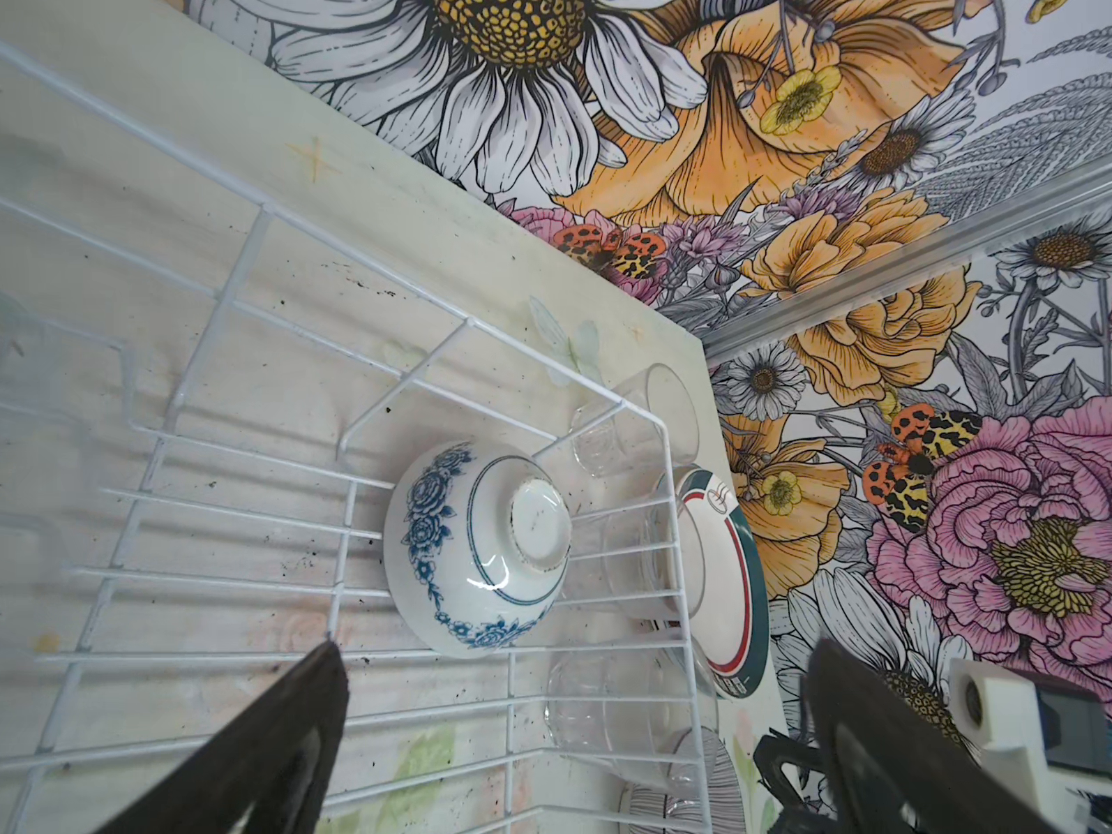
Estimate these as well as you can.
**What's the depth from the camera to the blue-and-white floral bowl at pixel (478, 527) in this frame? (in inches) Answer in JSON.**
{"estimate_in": 8.9}

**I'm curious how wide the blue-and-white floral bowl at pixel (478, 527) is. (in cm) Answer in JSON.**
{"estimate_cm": 9.3}

